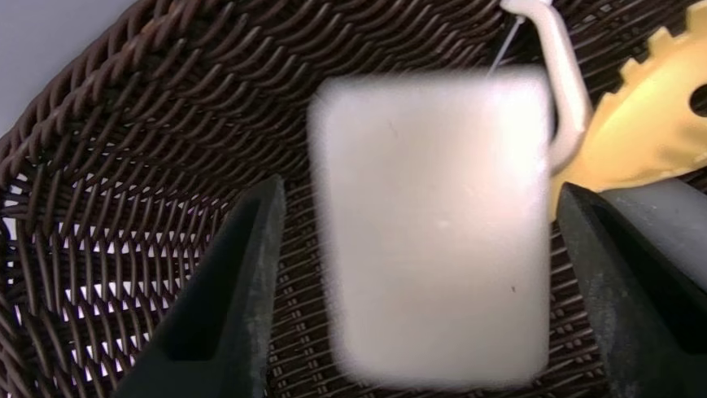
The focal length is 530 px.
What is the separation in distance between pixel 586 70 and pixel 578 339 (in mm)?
93

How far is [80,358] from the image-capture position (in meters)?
0.199

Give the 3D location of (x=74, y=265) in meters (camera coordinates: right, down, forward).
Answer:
(-0.109, 0.026, 0.210)

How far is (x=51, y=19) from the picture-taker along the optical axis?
158mm

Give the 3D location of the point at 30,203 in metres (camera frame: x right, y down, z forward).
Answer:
(-0.119, 0.002, 0.200)

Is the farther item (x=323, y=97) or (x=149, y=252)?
(x=149, y=252)

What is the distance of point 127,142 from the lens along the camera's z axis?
0.192 metres

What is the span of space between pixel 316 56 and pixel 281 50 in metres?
0.012

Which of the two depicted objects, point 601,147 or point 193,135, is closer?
point 601,147

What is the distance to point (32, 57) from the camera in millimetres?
170

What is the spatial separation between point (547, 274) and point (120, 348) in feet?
0.548

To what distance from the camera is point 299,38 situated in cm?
16.4

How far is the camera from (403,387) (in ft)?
0.676

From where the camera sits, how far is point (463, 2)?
0.167 m

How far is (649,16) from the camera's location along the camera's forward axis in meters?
0.171

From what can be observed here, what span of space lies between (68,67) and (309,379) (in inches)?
5.95

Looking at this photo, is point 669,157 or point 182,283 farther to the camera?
point 182,283

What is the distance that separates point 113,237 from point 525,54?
176 millimetres

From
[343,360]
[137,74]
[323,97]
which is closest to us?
[137,74]

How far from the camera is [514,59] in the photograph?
0.177m

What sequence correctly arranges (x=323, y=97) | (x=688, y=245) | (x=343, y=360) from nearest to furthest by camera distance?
1. (x=688, y=245)
2. (x=323, y=97)
3. (x=343, y=360)

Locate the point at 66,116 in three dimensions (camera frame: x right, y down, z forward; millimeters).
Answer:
(-91, -26, 173)
